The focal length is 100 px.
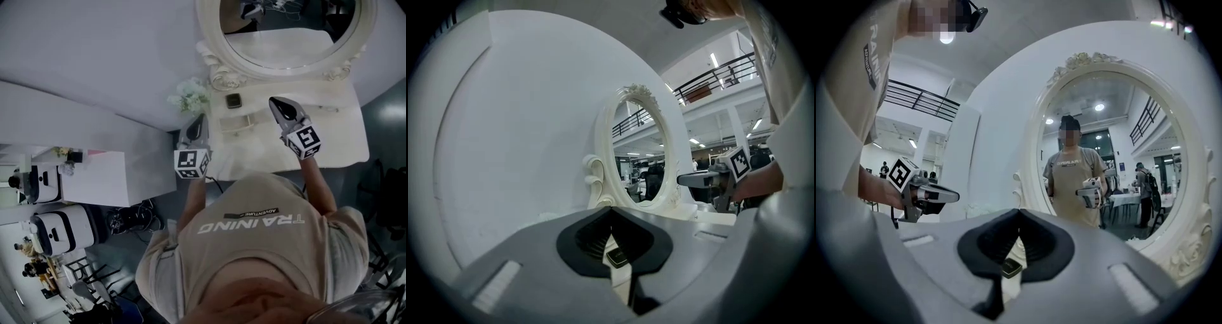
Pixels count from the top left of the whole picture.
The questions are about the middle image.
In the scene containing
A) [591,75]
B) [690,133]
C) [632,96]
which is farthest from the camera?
[690,133]

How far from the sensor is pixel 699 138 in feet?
12.691

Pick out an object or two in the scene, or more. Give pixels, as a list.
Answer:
- mirror [638, 165]

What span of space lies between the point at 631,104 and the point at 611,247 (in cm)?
67.0

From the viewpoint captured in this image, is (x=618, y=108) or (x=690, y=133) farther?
(x=690, y=133)

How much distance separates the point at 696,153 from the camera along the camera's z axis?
4696 mm

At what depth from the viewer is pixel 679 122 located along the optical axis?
83.2 cm

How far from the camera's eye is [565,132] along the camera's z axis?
30.2 centimetres

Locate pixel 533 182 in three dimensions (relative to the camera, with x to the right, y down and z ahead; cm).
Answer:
(-23.2, 6.2, 23.8)

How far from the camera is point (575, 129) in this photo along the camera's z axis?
319mm

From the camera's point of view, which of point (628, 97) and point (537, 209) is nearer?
point (537, 209)

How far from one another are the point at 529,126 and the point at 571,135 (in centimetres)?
14.5

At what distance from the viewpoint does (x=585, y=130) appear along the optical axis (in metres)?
0.336

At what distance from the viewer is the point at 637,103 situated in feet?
1.668

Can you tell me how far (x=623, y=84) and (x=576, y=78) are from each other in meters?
0.271

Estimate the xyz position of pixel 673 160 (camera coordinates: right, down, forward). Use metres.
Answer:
(0.415, -0.007, 0.584)

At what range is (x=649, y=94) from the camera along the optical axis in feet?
1.602

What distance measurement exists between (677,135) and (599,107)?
0.732m
